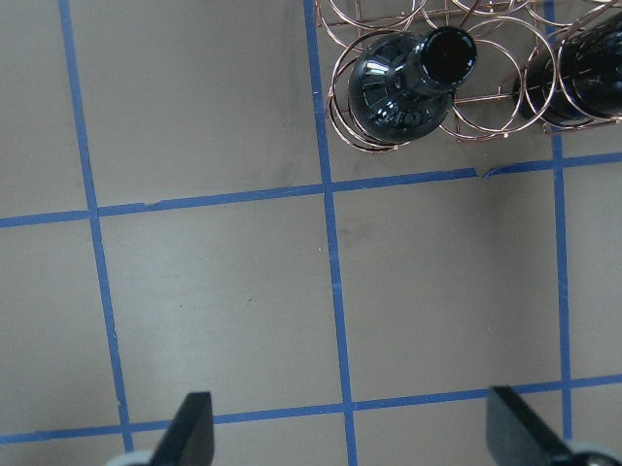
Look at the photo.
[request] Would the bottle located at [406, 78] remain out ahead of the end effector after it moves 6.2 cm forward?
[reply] Yes
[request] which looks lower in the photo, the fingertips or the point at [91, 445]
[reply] The point at [91, 445]
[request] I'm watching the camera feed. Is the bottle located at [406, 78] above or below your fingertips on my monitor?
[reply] Above
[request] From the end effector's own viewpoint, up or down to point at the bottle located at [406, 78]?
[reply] up
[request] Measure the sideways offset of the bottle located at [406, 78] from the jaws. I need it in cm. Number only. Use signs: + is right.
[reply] 3.9
